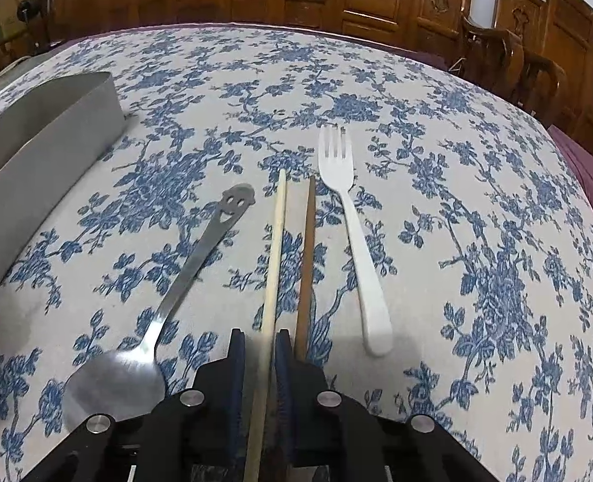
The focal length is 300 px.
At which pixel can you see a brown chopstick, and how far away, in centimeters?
[307, 249], 16.0 centimeters

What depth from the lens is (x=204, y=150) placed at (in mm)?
208

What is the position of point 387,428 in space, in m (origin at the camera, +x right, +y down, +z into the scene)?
(0.026, 0.050, 0.068)

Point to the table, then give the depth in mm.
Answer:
(483, 180), 230 mm

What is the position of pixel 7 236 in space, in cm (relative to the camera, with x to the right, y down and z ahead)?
(-17.6, -0.8, 12.3)

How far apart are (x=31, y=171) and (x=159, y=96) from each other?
0.170 meters

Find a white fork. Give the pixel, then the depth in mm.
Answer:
(360, 254), 156 mm

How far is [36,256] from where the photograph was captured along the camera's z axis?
0.138 metres

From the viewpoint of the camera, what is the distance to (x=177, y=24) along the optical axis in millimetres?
950

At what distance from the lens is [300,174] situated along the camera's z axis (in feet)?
0.654

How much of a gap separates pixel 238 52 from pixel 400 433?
1.470 ft

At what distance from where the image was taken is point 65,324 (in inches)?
4.59

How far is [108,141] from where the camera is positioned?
203 mm

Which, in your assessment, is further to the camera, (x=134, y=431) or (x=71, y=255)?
(x=71, y=255)

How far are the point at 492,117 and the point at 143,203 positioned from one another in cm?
44.2

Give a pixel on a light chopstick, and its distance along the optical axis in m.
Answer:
(274,249), 0.157 m

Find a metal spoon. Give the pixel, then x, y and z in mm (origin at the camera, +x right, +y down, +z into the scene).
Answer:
[183,278], at (-55, 18, 141)

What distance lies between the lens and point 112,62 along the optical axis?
358mm

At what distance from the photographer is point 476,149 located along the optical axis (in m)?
0.264

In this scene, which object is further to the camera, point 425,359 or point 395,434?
point 425,359

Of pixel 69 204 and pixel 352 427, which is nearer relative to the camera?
pixel 352 427

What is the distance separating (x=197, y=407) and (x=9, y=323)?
142 millimetres
